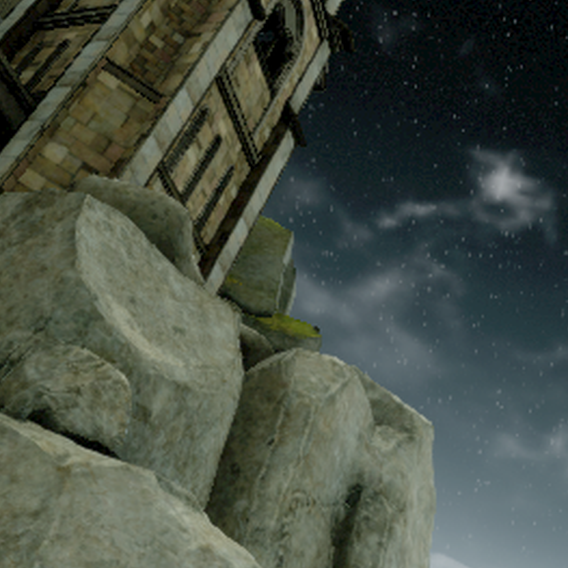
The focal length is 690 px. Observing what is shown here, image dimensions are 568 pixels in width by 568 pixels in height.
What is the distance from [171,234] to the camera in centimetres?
1250

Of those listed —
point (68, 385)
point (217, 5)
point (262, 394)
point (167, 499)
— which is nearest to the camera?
point (167, 499)

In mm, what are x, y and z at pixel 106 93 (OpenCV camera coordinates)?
(-4016, -4191, 15438)

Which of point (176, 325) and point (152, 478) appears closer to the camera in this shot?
point (152, 478)

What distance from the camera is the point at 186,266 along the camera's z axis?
42.5 ft

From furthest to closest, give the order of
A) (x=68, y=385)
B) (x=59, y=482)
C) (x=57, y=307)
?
(x=57, y=307), (x=68, y=385), (x=59, y=482)

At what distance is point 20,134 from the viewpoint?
562 inches

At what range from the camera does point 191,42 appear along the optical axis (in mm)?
17362

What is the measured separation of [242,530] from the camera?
37.3 feet

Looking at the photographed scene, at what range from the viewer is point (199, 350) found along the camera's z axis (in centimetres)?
1090

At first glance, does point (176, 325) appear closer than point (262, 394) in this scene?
Yes

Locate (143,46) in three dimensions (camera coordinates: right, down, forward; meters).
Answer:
(-3.47, -5.66, 16.86)

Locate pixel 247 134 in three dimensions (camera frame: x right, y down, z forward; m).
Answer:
(-1.14, -4.11, 19.72)

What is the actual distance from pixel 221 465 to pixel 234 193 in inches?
371

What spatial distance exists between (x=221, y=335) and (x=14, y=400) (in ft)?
14.8

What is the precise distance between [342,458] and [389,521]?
5.45 feet

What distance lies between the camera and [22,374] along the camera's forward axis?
26.0 ft

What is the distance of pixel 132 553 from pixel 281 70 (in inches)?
705

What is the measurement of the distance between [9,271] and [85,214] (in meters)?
1.44

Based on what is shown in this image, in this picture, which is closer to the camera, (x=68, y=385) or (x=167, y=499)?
(x=167, y=499)

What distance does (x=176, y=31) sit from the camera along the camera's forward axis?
17.5 metres

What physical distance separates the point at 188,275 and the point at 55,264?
3.92 meters

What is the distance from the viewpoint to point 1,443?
671 centimetres
